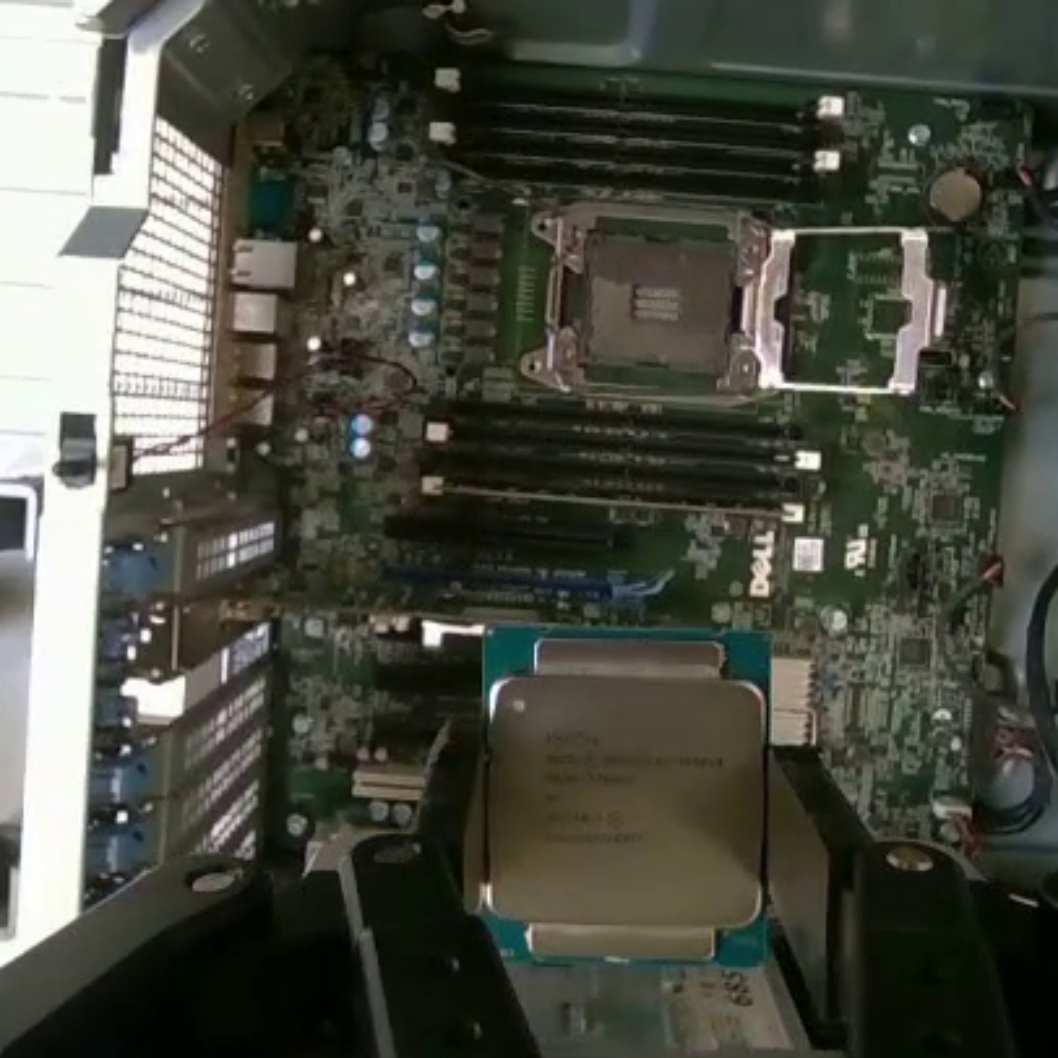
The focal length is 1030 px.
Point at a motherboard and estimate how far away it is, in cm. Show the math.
Position in the image: (644, 350)
Edges: (256, 449), (999, 461)
Size in pixels = √((999 − 256)² + (461 − 449)²) = 743 px
Physical size ≈ 29.5 cm
Distance from the camera = focal length × physical size / size in pixels = 1030 × 29.5 / 743 = 40.9 cm
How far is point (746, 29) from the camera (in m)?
0.360
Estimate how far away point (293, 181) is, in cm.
40.7
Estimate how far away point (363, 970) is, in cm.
9.0
